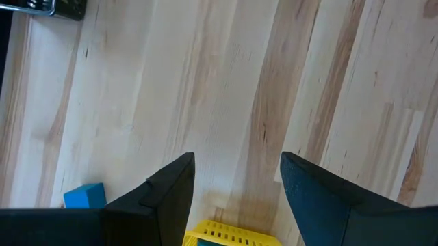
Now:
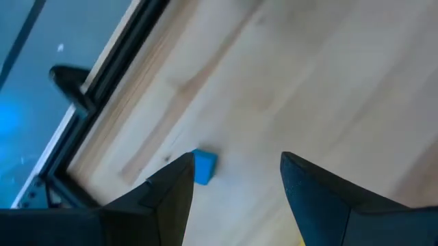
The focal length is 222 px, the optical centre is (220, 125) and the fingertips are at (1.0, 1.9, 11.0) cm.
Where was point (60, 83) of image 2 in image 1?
out of view
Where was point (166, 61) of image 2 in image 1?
[25, 119]
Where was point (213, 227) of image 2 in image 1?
out of view
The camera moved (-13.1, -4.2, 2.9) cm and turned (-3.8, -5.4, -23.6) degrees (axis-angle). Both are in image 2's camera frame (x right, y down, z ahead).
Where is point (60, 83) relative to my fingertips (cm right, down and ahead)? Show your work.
Match in image 1: out of view, so can't triangulate
Depth by eye: about 26.7 cm
Right of the camera: about -19.5 cm
Down from the camera: about -5.0 cm
Offset = (right, down, depth) - fingertips = (-19.5, -5.0, 26.7) - (1.0, 1.9, 11.0) = (-20.5, -6.9, 15.7) cm
Between the fingers? no
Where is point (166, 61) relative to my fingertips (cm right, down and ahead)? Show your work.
Match in image 1: (25, 119)
Lens distortion: small
With the camera's turn undone = (25, 119) rotated by (3.8, 5.4, 23.6) degrees = (76, 36)
Disparity in x = 76 - 166 = -90 px
Pixels from centre = 76 - 220 = -144 px
Depth = (focal length * move right - pixels from centre * move ahead) / disparity = (222 * (-13.1) - (-144) * 2.9) / (-90) = (-2908.2 - (-417.6)) / (-90) = -2490.6 / (-90) = 27.7 cm
Right of the camera = (x - centre x) * depth / focal length = (166 - 220) * 27.7 / 222 = -6.7 cm
Down from the camera = (y - centre y) * depth / focal length = (61 - 125) * 27.7 / 222 = -8.0 cm
Offset = (right, down, depth) - fingertips = (-6.7, -8.0, 27.7) - (1.0, 1.9, 11.0) = (-7.7, -9.9, 16.7) cm
Between the fingers? no
